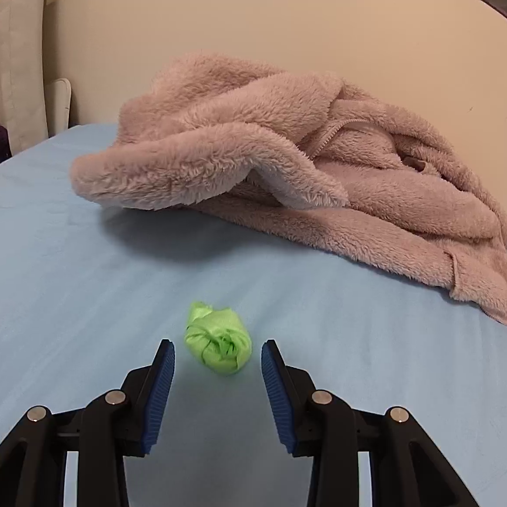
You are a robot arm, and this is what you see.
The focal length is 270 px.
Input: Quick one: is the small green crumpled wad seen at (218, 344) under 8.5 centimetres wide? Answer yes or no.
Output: Yes
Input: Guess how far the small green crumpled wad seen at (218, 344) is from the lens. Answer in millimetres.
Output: About 155 millimetres
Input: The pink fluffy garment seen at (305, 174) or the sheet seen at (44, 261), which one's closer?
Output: The pink fluffy garment
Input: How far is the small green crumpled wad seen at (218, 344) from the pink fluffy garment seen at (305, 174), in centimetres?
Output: About 11.8 centimetres
